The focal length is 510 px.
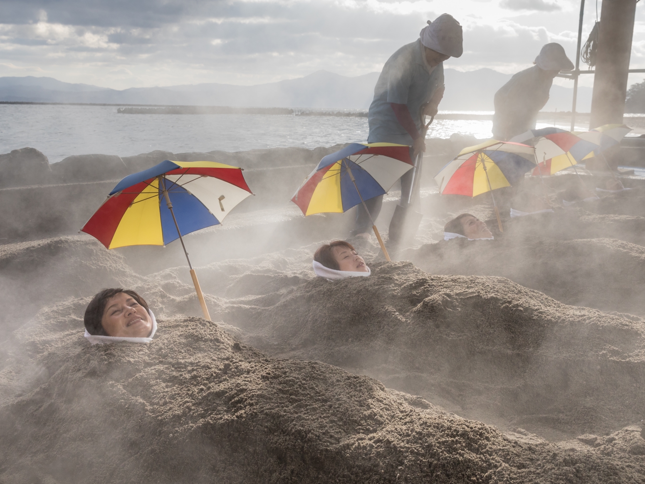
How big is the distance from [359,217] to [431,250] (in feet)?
3.55

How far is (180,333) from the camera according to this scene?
2.78 m

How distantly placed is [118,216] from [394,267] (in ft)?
6.47

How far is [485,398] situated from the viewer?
101 inches

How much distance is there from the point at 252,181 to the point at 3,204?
3.27m

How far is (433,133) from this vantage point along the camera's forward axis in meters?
46.4

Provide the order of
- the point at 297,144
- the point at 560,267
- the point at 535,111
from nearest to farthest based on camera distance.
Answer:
the point at 560,267
the point at 535,111
the point at 297,144

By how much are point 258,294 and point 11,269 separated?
6.88 feet

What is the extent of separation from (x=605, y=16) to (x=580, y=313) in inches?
380

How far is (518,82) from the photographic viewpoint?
680 centimetres

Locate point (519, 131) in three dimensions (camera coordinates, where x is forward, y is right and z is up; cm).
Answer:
(687, 269, 151)

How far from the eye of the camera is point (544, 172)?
720 cm

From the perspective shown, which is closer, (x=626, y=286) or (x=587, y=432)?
(x=587, y=432)

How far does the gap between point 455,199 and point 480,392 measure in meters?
5.88

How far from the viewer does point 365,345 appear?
3103mm

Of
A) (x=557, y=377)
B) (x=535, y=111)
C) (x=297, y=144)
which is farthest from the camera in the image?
(x=297, y=144)

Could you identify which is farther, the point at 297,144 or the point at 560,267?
the point at 297,144

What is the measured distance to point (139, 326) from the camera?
109 inches

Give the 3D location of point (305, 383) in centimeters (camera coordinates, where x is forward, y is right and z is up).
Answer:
(220, -7, -62)

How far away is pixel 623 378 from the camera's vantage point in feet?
8.22

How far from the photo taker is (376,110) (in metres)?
5.38

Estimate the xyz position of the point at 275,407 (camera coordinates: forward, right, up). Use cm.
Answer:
(201, -19, -66)
